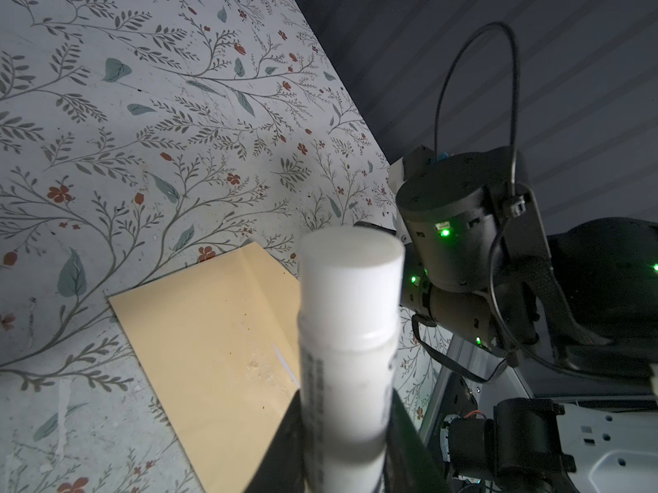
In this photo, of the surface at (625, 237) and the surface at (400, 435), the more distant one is the surface at (625, 237).
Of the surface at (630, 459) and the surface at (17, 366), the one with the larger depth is the surface at (630, 459).
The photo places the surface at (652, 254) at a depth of 139 millimetres.
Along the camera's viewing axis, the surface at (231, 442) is 223 millimetres out.
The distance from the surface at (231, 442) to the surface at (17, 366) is 142 millimetres.
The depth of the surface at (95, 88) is 255 millimetres.
